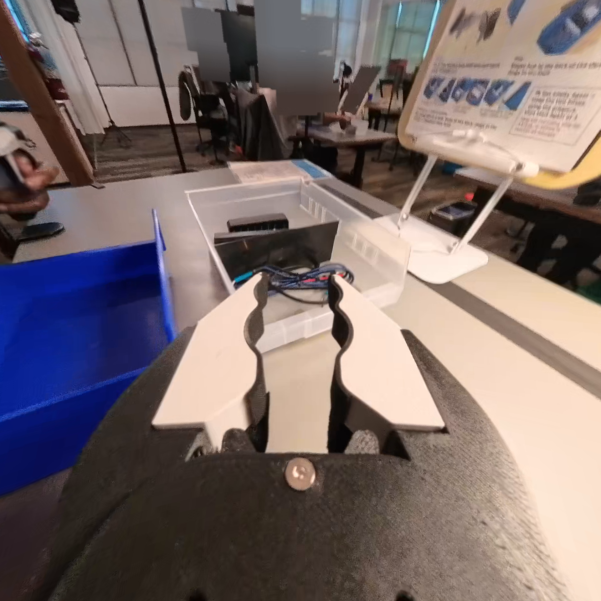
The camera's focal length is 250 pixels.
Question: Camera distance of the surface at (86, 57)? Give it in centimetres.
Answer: 455.5 centimeters.

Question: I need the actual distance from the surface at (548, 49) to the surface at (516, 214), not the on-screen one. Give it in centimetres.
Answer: Approximately 139.2 centimeters.

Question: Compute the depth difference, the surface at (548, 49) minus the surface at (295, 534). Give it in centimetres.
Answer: It's 26.7 centimeters farther away.

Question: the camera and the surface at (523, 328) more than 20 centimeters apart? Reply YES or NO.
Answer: YES

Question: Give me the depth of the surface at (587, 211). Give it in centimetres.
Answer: I'd estimate 107.3 centimeters.

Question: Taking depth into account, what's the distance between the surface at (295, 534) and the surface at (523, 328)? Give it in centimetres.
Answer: ~42.4 centimeters

